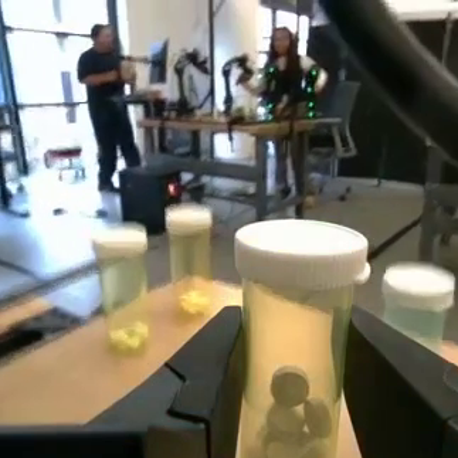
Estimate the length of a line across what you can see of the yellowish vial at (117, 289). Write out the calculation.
Real size: about 2.2 cm
Edge pixels: (101, 290), (146, 288)
Size in the image = sqrt((146 - 101)^2 + (290 - 288)^2) = 45 px
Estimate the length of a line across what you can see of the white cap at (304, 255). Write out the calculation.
Real size: about 2.6 cm
Edge pixels: (236, 255), (366, 255)
Size in the image = 366 - 236 = 130 px
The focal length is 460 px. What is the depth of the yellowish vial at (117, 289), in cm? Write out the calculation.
Distance from the camera = focal length * real size / size in the image = 460 * 2.2 / 45 = 22.5 cm
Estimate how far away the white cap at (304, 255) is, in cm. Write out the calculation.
Distance from the camera = focal length * real size / size in the image = 460 * 2.6 / 130 = 9.2 cm
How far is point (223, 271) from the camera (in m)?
2.714
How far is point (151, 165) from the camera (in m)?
3.445
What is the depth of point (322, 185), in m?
4.520
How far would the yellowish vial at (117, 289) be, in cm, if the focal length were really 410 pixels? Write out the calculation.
Distance from the camera = focal length * real size / size in the image = 410 * 2.2 / 45 = 20.0 cm
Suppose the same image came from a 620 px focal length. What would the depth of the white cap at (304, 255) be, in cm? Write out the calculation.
Distance from the camera = focal length * real size / size in the image = 620 * 2.6 / 130 = 12.4 cm
